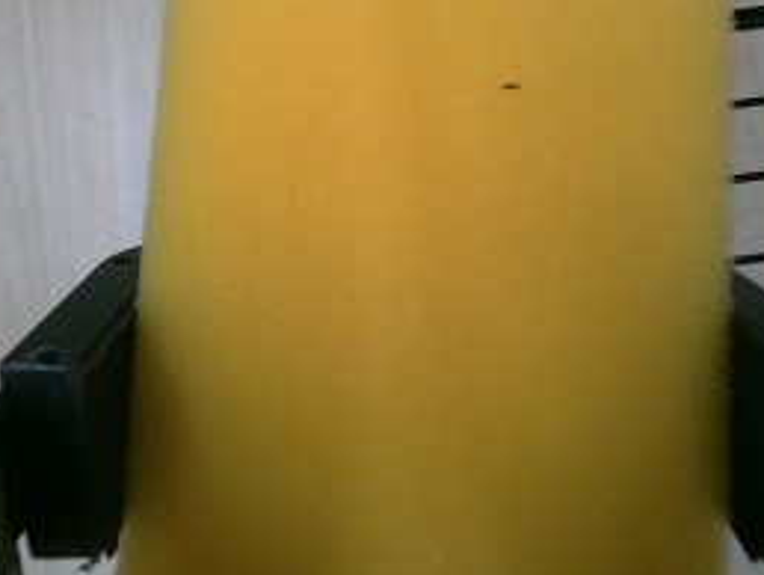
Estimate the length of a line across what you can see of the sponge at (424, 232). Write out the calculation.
Real size ≈ 6.7 cm
Edges: (147, 230), (727, 236)
Size in the image = sqrt((727 - 147)^2 + (236 - 230)^2) = 580 px
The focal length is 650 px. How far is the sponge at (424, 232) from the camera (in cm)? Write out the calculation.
Depth = focal length * real size / size in the image = 650 * 6.7 / 580 = 7.5 cm
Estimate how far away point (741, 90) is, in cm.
17.8
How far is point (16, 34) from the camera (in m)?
0.19
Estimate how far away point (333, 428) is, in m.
0.07
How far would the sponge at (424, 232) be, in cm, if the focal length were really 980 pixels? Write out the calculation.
Depth = focal length * real size / size in the image = 980 * 6.7 / 580 = 11.3 cm
